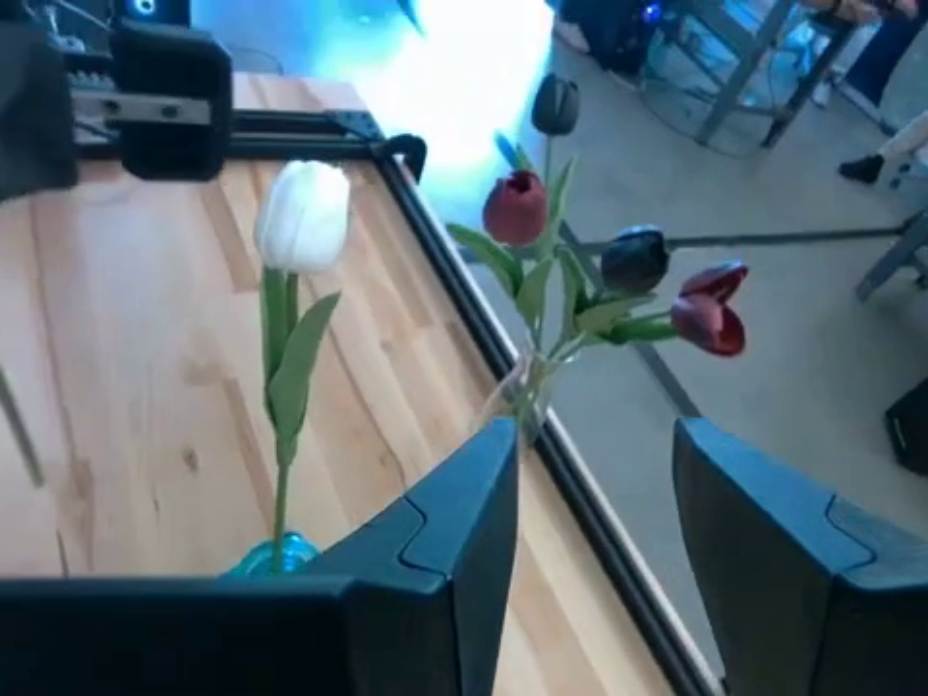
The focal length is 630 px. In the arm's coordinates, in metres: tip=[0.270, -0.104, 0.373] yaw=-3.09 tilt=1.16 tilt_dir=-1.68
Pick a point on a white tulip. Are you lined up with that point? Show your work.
White tulip: at (300, 215)
Spot straight below the gripper: below the picture
Gap right in the picture ≈ -0.085 m
Gap up in the picture ≈ 0.144 m
Picture right, in the arm's axes = (cos(yaw), sin(yaw)) = (cos(-3.09), sin(-3.09)) = (-0.999, -0.052)
Picture up, in the arm's axes = (-sin(yaw), cos(yaw)) = (0.052, -0.999)
Move = gap right × picture right + gap up × picture up = -0.085 × (-0.999, -0.052) + 0.144 × (0.052, -0.999) = (0.092, -0.139) m
Goal = tip + move = (0.270, -0.104) + (0.092, -0.139) = (0.362, -0.243) m
Length of the move = √(0.092² + (-0.139)²) = 0.167 m
Lined up (within 0.02 m)? 0.167 ≥ 0.02, so no
